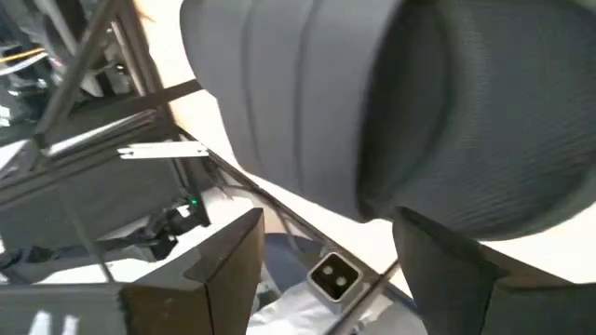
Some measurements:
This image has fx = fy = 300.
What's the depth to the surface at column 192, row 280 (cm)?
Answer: Approximately 6 cm
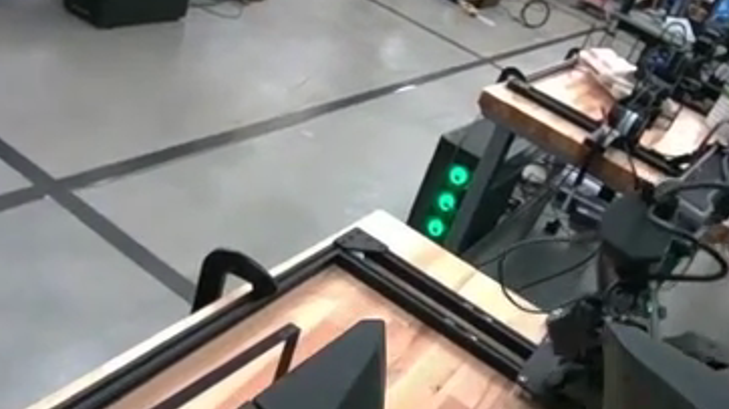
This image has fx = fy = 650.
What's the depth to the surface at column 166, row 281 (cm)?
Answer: Approximately 212 cm
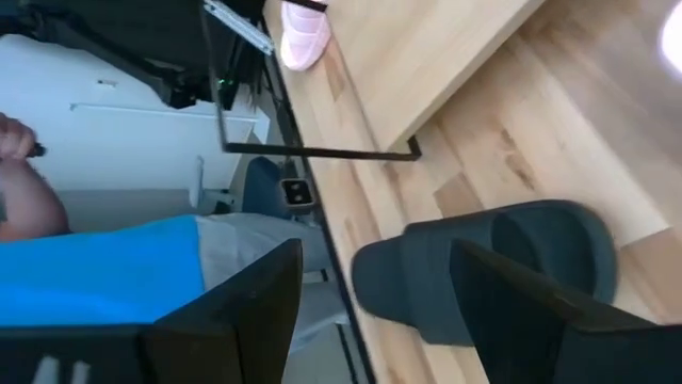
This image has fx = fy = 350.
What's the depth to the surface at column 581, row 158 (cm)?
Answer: Approximately 21 cm
